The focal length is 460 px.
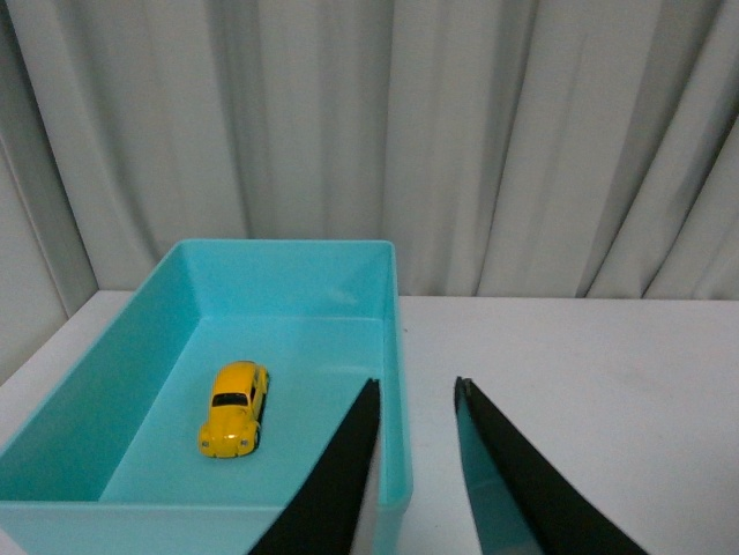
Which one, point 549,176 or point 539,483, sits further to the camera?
point 549,176

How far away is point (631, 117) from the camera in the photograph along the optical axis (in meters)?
0.47

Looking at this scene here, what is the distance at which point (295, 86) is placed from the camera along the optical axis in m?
0.46

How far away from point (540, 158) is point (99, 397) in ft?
1.53

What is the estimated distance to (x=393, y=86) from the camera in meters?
0.45

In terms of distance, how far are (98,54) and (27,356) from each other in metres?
0.33

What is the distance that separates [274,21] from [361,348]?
33.6 cm

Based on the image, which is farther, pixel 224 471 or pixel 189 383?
pixel 189 383

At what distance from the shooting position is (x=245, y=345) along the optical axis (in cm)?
51.4

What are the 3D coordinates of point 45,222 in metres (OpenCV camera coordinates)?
(-0.360, -0.069, 0.508)

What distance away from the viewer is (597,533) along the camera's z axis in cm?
6.1

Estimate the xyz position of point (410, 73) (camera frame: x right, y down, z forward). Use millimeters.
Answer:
(40, -204, 445)

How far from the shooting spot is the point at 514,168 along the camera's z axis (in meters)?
0.50

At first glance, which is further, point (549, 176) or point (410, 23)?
point (549, 176)

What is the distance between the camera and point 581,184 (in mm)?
504

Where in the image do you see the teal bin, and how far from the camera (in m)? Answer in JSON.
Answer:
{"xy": [398, 383], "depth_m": 0.323}

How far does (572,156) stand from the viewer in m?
0.48

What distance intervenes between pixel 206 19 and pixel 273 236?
9.36 inches
